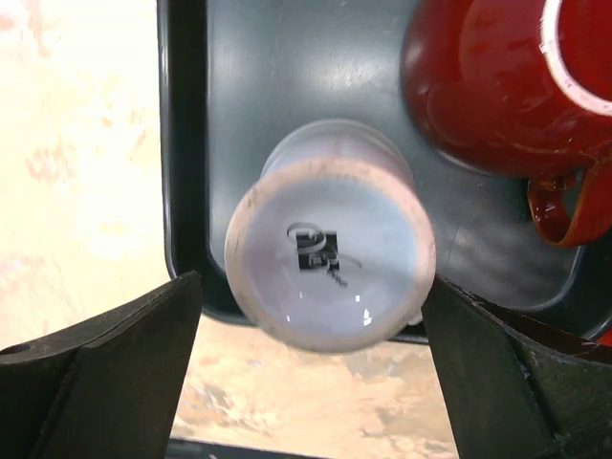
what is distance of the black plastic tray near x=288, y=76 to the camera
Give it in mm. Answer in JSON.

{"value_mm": 191}

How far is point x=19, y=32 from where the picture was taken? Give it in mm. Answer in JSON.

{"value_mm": 195}

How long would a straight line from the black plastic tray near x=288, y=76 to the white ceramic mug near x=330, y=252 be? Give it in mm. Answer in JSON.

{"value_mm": 113}

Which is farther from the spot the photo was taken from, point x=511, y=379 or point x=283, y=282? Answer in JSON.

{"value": "point x=283, y=282"}

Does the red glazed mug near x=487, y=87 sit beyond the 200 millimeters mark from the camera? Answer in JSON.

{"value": false}

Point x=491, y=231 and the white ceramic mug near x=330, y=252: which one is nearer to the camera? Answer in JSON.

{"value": "white ceramic mug near x=330, y=252"}

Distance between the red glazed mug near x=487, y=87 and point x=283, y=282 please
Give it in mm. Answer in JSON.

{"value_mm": 100}

